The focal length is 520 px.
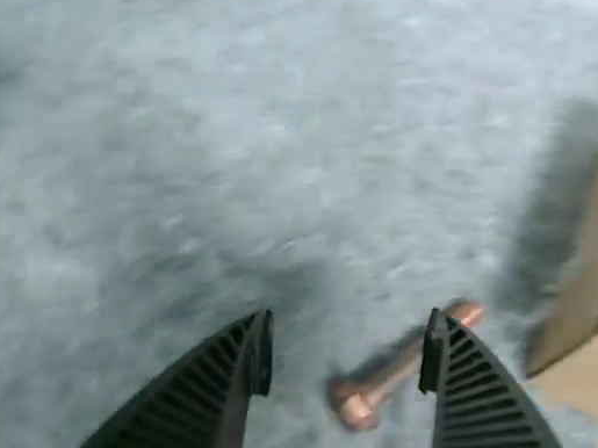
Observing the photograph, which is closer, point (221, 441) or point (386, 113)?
point (221, 441)

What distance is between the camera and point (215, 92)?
0.892 feet

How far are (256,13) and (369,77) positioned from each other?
8.0 centimetres

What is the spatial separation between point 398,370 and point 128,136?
0.163 meters

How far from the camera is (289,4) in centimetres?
31.8

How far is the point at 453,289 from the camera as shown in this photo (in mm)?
220

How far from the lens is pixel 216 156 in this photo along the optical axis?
249 millimetres

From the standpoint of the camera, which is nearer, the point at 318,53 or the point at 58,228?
the point at 58,228

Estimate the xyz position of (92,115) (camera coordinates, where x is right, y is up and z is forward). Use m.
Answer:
(-0.099, 0.052, 0.257)

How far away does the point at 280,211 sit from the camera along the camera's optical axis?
235mm

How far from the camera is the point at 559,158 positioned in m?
0.267

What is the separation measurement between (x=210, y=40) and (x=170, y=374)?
0.235m

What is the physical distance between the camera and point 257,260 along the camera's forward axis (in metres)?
0.221

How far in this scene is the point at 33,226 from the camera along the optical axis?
0.222m

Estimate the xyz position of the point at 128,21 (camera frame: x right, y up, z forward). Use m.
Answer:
(-0.095, 0.113, 0.296)

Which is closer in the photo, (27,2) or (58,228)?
(58,228)

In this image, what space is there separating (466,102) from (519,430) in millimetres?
228

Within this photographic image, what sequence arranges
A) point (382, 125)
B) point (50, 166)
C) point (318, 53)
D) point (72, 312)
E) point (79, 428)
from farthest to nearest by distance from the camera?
point (318, 53)
point (382, 125)
point (50, 166)
point (72, 312)
point (79, 428)

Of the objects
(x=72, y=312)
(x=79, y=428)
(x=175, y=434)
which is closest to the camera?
(x=175, y=434)

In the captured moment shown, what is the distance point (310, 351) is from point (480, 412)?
11.7cm

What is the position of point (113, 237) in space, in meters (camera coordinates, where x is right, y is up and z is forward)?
(-0.077, -0.006, 0.222)

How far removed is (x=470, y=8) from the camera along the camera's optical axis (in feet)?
1.084

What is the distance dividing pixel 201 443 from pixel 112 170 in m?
0.180
